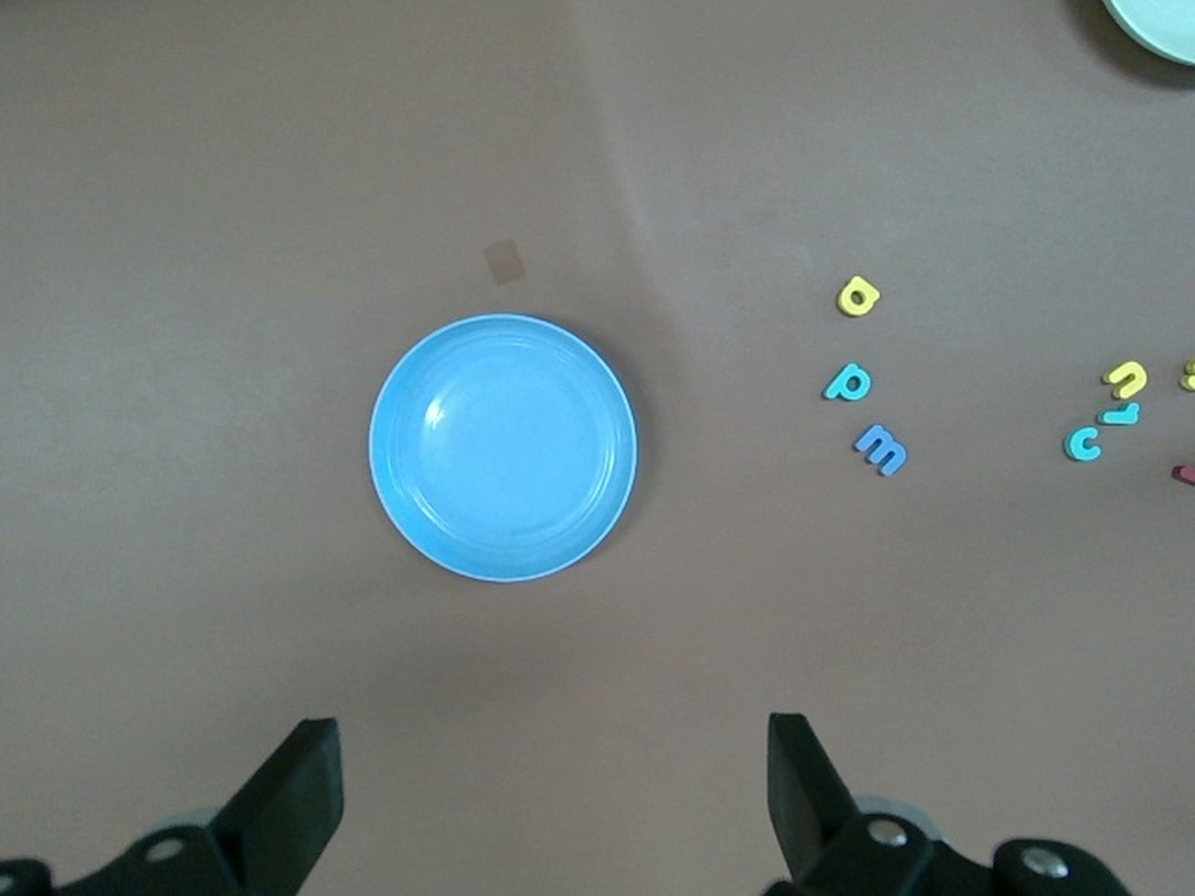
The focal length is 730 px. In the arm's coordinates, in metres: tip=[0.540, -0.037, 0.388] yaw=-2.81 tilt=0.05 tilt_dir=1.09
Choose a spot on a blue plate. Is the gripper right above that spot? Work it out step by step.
Blue plate: pixel (505, 447)
Where the gripper would land: (607, 477)
Offset right in the picture ≈ -0.078 m
Offset up in the picture ≈ 0.024 m
Picture right, in the arm's axes = (cos(yaw), sin(yaw)) = (cos(-2.81), sin(-2.81)) = (-0.946, -0.326)
Picture up, in the arm's axes = (-sin(yaw), cos(yaw)) = (0.326, -0.946)
Move = offset right × picture right + offset up × picture up = -0.078 × (-0.946, -0.326) + 0.024 × (0.326, -0.946) = (0.082, 0.003) m
Target = tip + move = (0.540, -0.037) + (0.082, 0.003) = (0.622, -0.034) m
Length of the move = √(0.082² + 0.003²) = 0.082 m
Lined up (within 0.02 m)? 0.082 ≥ 0.02, so no
